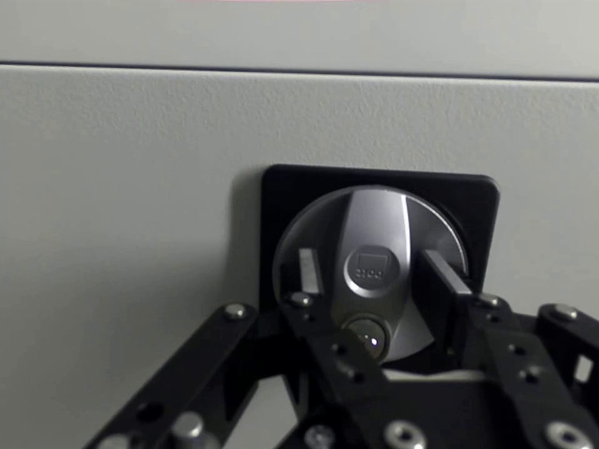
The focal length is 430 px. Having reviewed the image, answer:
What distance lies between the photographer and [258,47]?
19.3 cm

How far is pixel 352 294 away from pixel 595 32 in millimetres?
148

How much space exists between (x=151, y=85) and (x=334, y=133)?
8.2cm

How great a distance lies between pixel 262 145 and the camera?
0.597 feet

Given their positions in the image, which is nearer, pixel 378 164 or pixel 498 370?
pixel 498 370

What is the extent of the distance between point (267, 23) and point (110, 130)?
8.5 centimetres

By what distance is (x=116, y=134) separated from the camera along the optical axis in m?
0.187

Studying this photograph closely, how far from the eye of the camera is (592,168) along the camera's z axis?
0.566ft

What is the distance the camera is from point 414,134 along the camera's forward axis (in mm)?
176

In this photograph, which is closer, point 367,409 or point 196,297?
point 367,409

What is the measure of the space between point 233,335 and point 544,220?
0.459 ft

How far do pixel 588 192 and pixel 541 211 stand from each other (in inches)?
0.72

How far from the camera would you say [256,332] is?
11.8 cm

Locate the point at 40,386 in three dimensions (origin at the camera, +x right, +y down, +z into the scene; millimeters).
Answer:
(-134, 84, 216)

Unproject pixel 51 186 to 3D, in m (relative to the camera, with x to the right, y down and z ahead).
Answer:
(-0.115, -0.018, 0.194)

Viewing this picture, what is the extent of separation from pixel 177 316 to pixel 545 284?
0.533 feet

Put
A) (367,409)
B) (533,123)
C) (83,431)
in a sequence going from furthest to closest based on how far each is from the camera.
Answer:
(83,431)
(533,123)
(367,409)

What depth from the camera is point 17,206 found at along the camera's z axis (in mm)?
198

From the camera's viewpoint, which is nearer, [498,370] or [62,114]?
[498,370]

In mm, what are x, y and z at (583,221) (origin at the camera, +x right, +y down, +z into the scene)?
(114, -1, 177)

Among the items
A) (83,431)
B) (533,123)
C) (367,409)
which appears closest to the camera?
(367,409)

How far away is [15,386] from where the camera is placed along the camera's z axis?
217mm

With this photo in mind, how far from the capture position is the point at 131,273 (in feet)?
0.652
